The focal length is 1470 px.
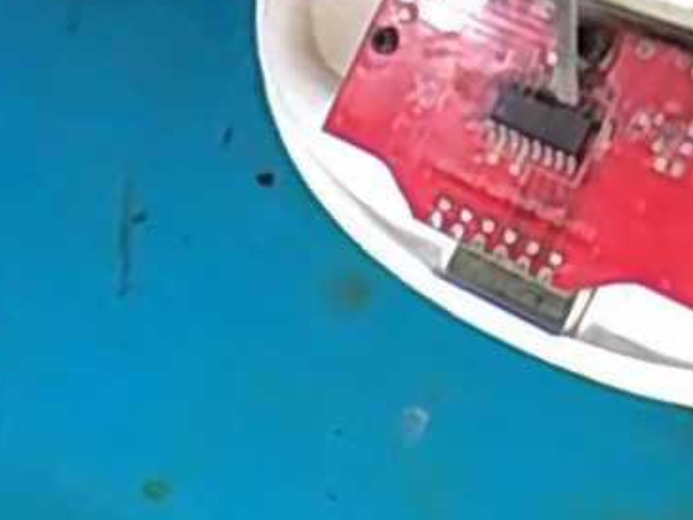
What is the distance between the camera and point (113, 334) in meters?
0.15

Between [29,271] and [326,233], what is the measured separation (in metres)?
0.03

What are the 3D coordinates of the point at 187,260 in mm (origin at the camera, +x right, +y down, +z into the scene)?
(-17, 0, 158)

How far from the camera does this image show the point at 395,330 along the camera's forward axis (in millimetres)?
153

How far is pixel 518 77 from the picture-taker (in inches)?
5.29

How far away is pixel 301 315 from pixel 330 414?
1.2 cm

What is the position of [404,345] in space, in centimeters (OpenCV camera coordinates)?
(0.6, 0.9, 15.2)

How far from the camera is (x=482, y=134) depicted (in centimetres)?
13.5

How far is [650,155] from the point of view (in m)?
0.13

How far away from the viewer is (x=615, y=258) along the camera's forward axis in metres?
0.13

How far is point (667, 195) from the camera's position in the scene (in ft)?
0.41

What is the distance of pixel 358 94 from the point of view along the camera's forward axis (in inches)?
5.59

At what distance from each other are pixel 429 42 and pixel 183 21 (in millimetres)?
46

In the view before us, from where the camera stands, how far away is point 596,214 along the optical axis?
129mm

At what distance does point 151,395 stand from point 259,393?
11 millimetres

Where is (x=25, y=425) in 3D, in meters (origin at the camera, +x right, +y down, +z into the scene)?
(-0.031, 0.016, 0.147)

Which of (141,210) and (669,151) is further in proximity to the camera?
(141,210)

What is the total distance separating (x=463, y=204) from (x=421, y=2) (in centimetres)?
2.0

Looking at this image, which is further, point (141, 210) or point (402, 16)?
point (141, 210)

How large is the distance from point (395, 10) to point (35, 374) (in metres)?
0.05
